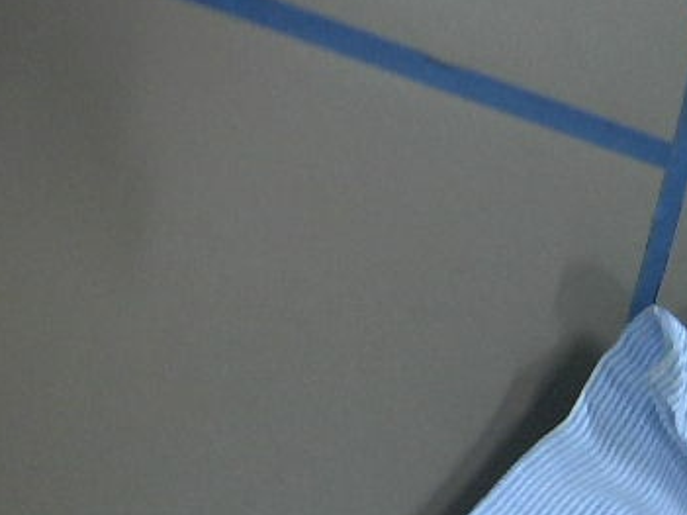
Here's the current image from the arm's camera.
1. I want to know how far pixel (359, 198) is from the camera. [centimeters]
It's about 28.5 centimeters away.
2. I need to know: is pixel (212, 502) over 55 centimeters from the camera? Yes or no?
No.
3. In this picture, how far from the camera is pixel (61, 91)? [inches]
I'd say 9.8 inches.
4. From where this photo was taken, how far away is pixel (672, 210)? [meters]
Roughly 0.323 meters.
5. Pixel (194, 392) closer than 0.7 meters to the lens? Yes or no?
Yes.
